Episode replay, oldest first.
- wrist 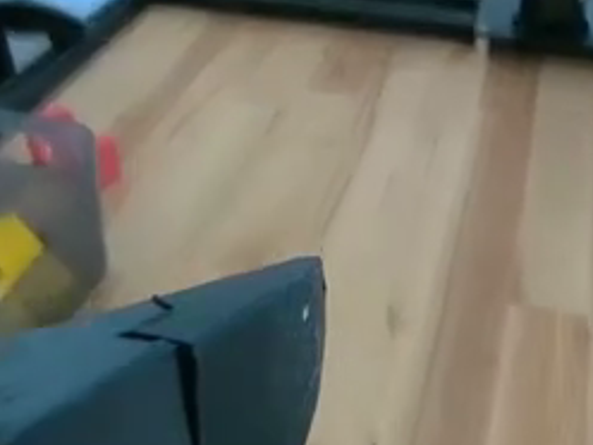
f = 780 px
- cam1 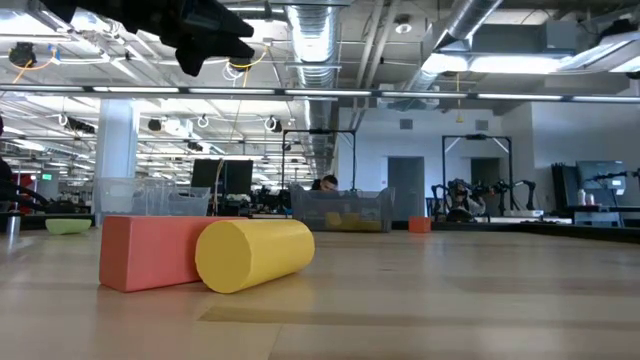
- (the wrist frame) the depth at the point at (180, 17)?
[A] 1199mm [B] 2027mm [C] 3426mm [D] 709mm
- [D] 709mm
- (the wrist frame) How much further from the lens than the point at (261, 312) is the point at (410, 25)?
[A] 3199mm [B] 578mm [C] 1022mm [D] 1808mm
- [B] 578mm
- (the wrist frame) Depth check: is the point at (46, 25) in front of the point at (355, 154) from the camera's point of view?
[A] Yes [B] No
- [B] No
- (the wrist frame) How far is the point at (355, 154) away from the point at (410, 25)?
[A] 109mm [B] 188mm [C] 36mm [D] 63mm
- [B] 188mm
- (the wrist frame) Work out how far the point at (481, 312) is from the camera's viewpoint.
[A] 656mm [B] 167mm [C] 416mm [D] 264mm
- [C] 416mm
